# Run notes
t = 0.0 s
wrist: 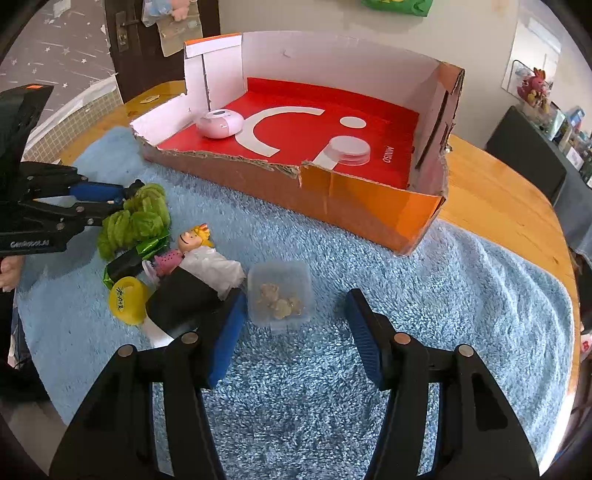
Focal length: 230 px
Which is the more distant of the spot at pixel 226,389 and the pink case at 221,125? the pink case at 221,125
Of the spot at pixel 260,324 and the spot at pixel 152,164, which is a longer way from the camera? the spot at pixel 152,164
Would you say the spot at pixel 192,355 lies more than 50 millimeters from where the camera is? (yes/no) yes
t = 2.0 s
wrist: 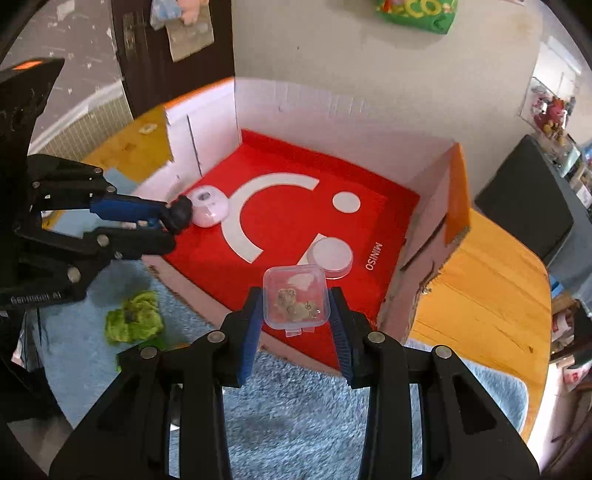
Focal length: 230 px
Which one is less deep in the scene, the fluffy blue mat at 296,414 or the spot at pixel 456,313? the fluffy blue mat at 296,414
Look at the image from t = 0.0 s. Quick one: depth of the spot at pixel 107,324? 105 millimeters
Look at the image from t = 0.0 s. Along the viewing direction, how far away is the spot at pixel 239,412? 87 millimeters
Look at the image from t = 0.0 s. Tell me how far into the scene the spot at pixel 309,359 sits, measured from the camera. 102 millimeters
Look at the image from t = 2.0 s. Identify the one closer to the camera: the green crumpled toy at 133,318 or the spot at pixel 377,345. the spot at pixel 377,345
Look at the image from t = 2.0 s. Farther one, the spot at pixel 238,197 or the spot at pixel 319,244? the spot at pixel 238,197
